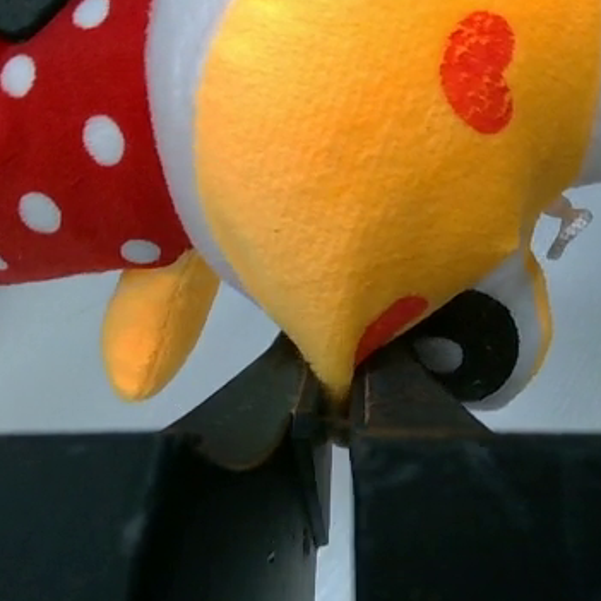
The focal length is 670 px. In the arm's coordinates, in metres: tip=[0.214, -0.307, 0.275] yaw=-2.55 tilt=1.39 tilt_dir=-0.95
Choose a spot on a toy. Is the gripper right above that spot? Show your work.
Toy: pixel (322, 98)
Where the gripper would land: (348, 310)
Error right in the picture ~ 0.008 m, ignoring height (the point only appears left of the landing spot because of the viewpoint)
Error up in the picture ~ -0.002 m
Picture right, in the arm's axes = (cos(yaw), sin(yaw)) = (cos(-2.55), sin(-2.55)) = (-0.830, -0.558)
Picture up, in the arm's axes = (-sin(yaw), cos(yaw)) = (0.558, -0.830)
Move = error right * picture right + error up * picture up = 0.008 * (-0.830, -0.558) + (-0.002) * (0.558, -0.830) = (-0.008, -0.003) m
Goal = tip + move = (0.214, -0.307) + (-0.008, -0.003) = (0.206, -0.310) m
Length of the move = sqrt((-0.008)**2 + (-0.003)**2) = 0.009 m
Lined up (within 0.02 m)? 0.009 < 0.02, so yes
